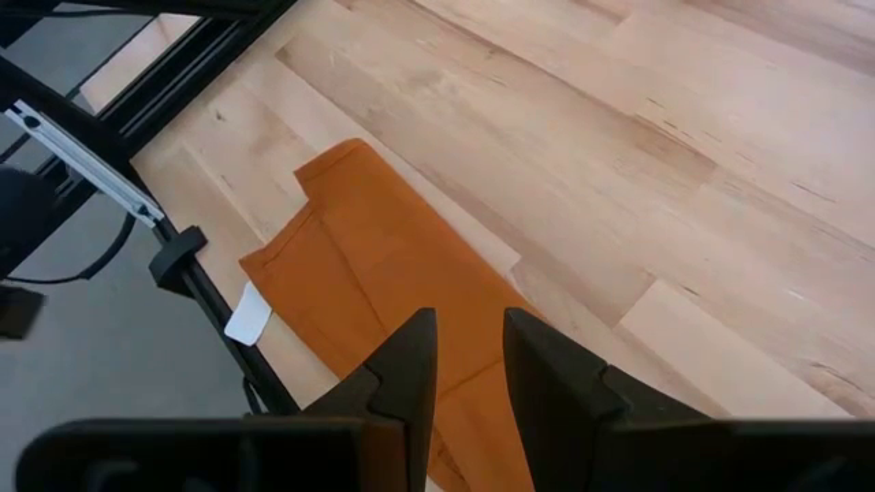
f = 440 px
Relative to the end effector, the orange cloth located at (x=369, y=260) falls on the left.
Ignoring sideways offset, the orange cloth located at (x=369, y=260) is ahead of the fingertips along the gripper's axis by 23.4cm.
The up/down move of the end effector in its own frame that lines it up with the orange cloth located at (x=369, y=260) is 7.8cm down.
